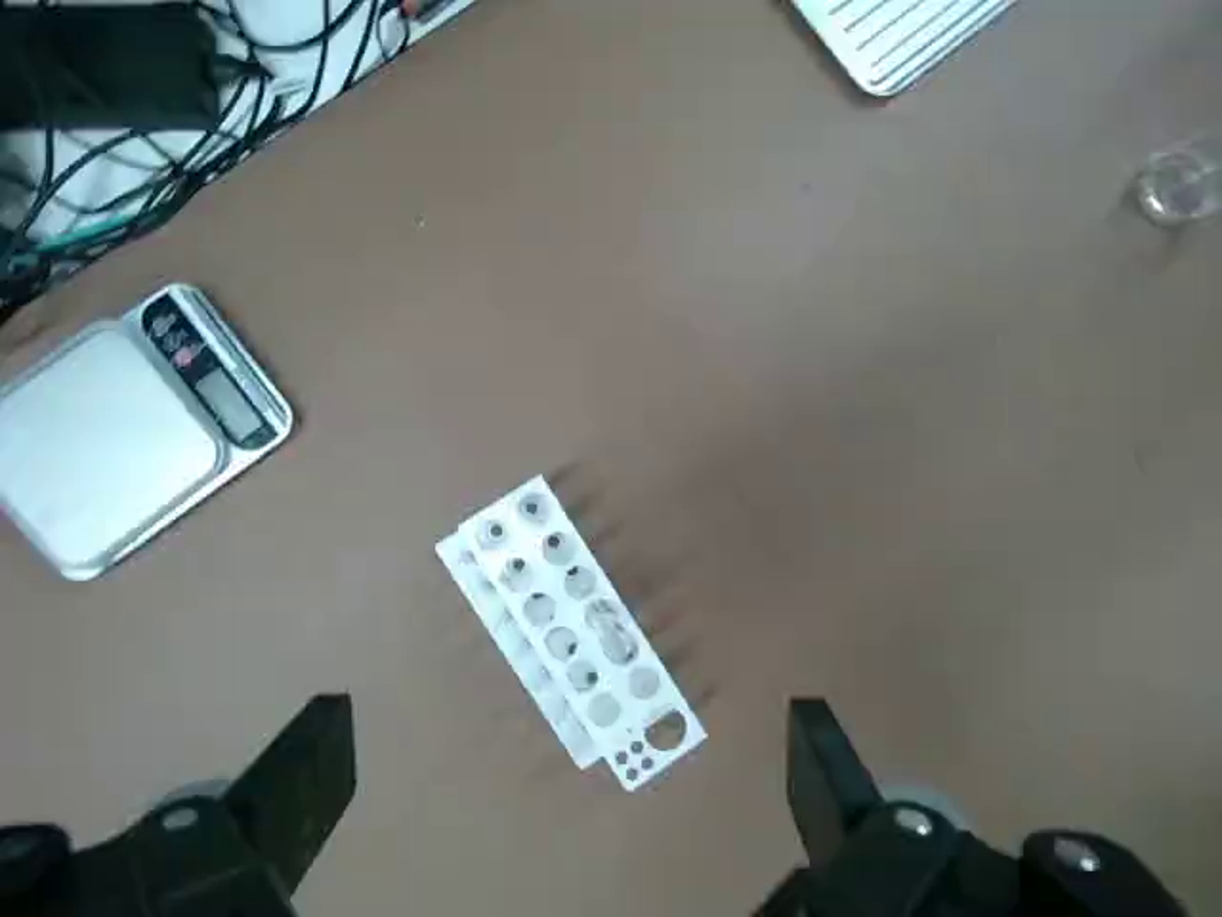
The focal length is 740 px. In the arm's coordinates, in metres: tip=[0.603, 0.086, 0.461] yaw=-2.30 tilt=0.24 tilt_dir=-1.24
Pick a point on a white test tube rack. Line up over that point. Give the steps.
White test tube rack: at (571, 631)
Going straight down, the gripper lands at: (550, 583)
Error right in the picture: about 0.015 m
Error up in the picture: about -0.033 m
Picture right, in the arm's axes = (cos(yaw), sin(yaw)) = (cos(-2.30), sin(-2.30)) = (-0.666, -0.746)
Picture up, in the arm's axes = (-sin(yaw), cos(yaw)) = (0.746, -0.666)
Move = error right * picture right + error up * picture up = 0.015 * (-0.666, -0.746) + (-0.033) * (0.746, -0.666) = (-0.035, 0.011) m
New position = tip + move = (0.603, 0.086) + (-0.035, 0.011) = (0.568, 0.097) m
Distance to move = sqrt((-0.035)^2 + 0.011^2) = 0.037 m
Lined up to begin with (within 0.02 m)? 0.037 >= 0.02, so no
